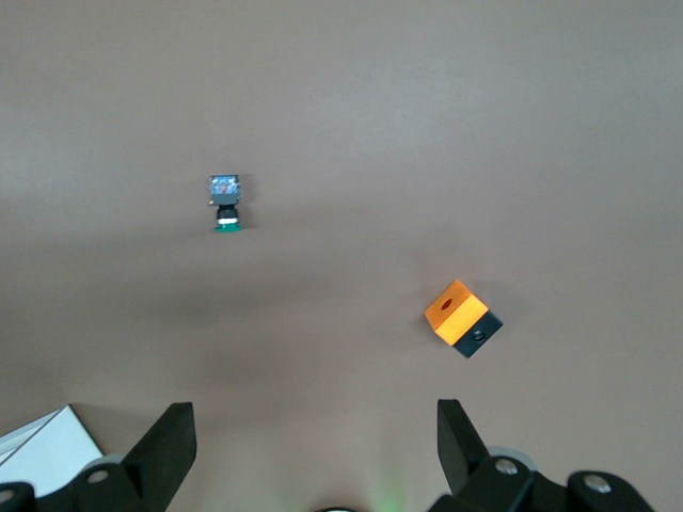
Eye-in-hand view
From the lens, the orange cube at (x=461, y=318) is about 22 inches away.
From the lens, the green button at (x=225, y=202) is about 22 inches away.
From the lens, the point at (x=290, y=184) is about 23 inches away.
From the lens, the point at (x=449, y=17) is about 21 inches away.
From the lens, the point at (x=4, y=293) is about 24 inches away.
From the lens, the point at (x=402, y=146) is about 23 inches away.
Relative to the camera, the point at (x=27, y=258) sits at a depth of 24 inches.
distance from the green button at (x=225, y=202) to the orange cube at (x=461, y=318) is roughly 14 inches
